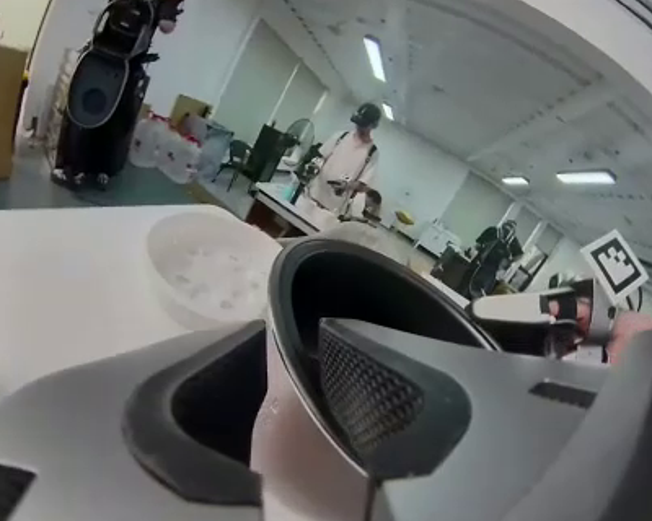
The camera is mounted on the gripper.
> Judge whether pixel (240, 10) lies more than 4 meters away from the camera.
nope
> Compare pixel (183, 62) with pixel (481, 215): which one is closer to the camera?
pixel (183, 62)
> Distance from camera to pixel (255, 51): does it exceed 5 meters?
nope
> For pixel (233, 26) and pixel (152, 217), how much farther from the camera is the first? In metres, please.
1.77
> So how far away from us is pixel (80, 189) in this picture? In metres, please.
1.16
